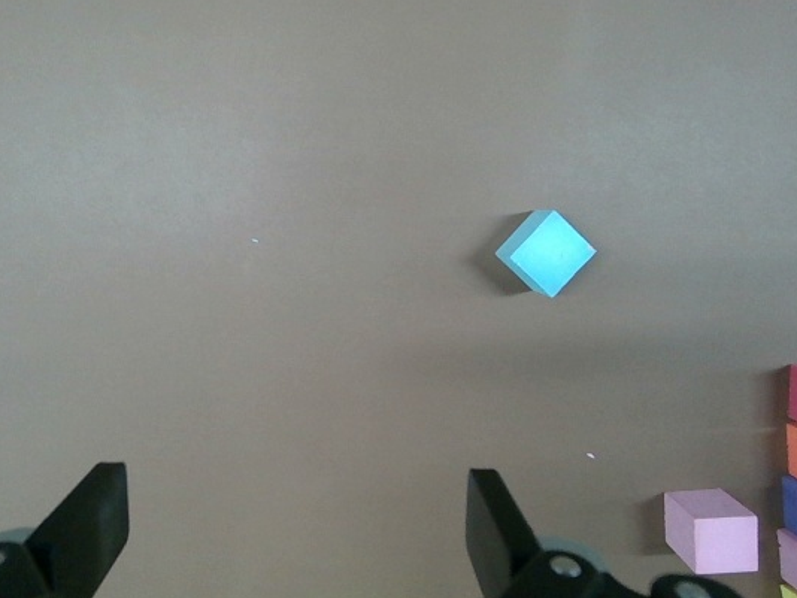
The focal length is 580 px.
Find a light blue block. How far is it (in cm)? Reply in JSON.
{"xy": [547, 251], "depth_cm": 55.1}
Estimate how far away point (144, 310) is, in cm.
62.2
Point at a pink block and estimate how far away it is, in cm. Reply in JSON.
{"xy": [709, 527], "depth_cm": 57.9}
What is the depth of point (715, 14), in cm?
58.0
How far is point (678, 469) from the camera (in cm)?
63.4
